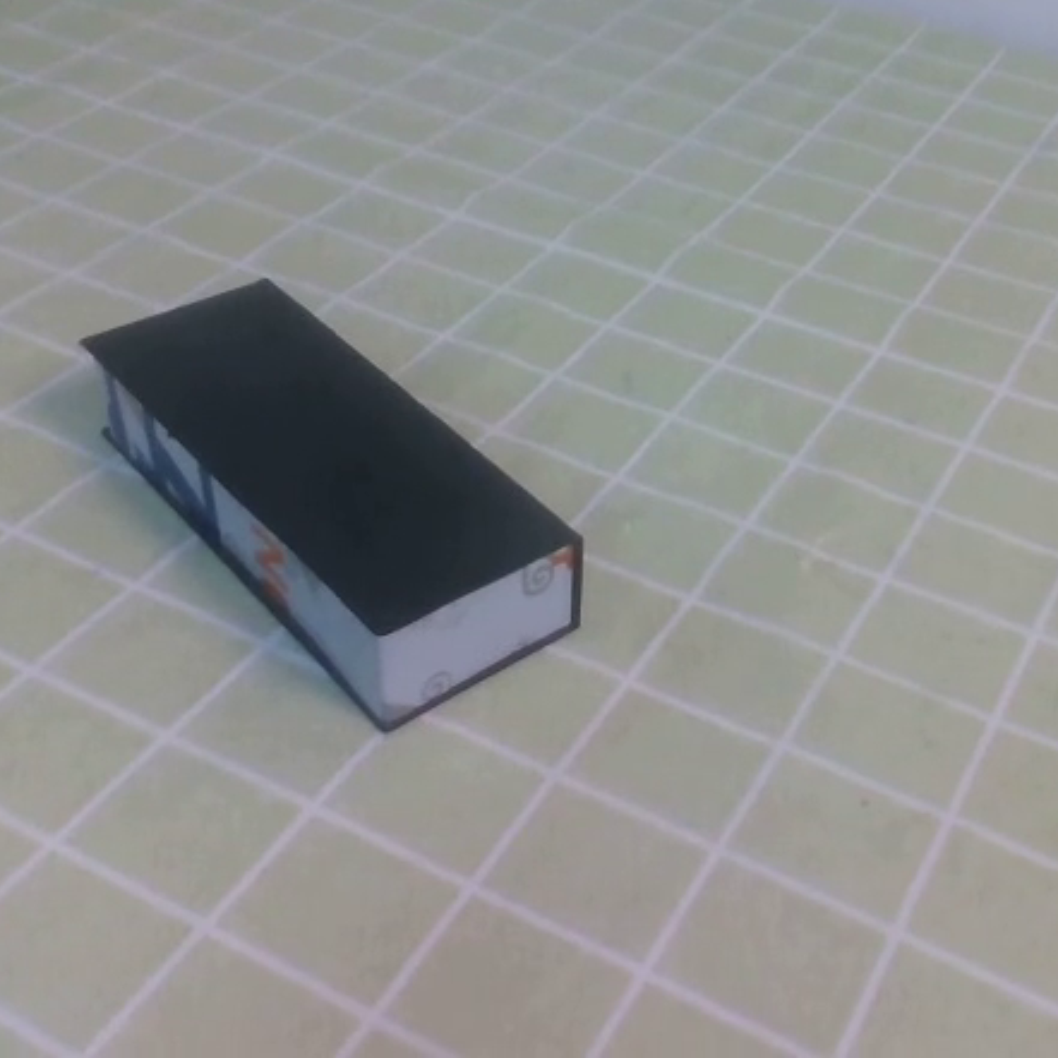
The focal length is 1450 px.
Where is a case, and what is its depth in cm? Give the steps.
Location: (337, 483)
Edge pixels: (236, 573), (415, 403)
Size in pixels = sqrt((415 - 236)^2 + (573 - 403)^2) = 247 px
Actual size: about 7.2 cm
Distance from the camera = focal length * actual size / size in pixels = 1450 * 7.2 / 247 = 42.3 cm
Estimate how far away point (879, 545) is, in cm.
46.4
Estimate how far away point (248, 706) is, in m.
0.398
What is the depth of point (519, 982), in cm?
33.7
